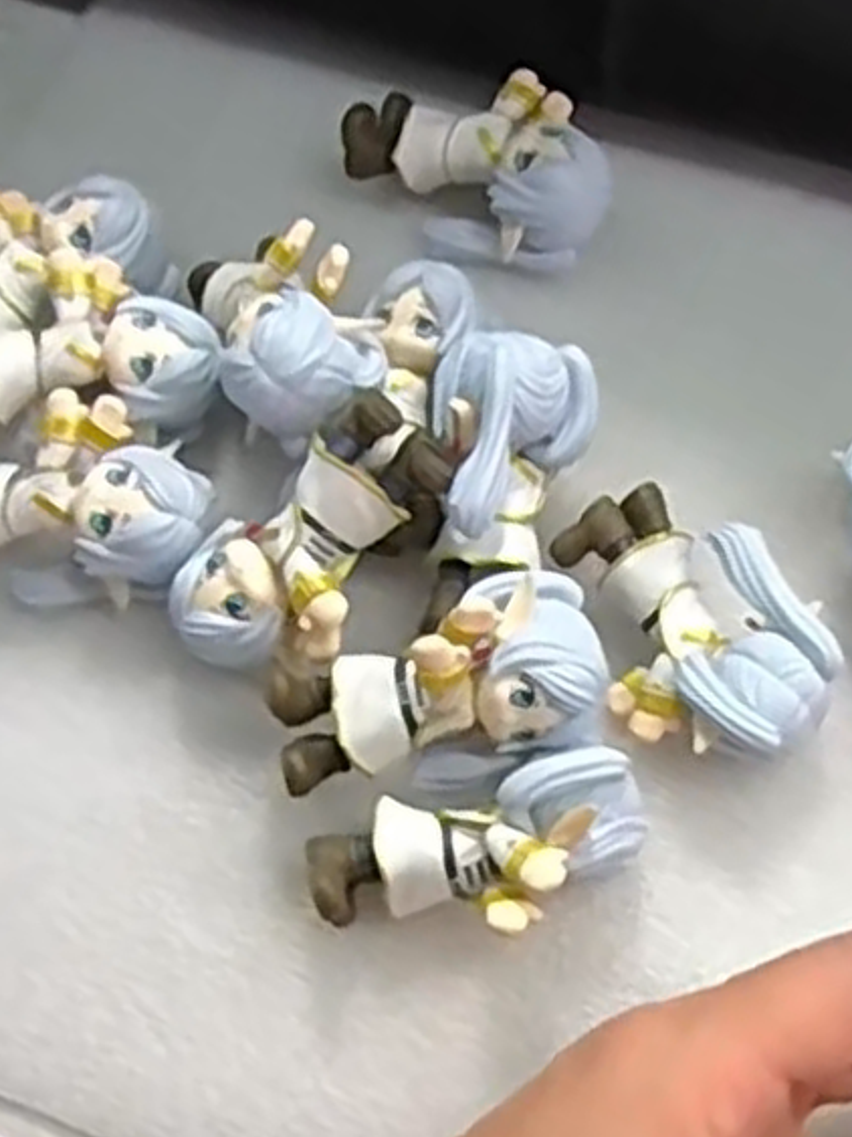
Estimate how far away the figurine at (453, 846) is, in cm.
25.8
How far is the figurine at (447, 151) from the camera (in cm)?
32.3
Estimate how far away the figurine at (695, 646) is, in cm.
28.0
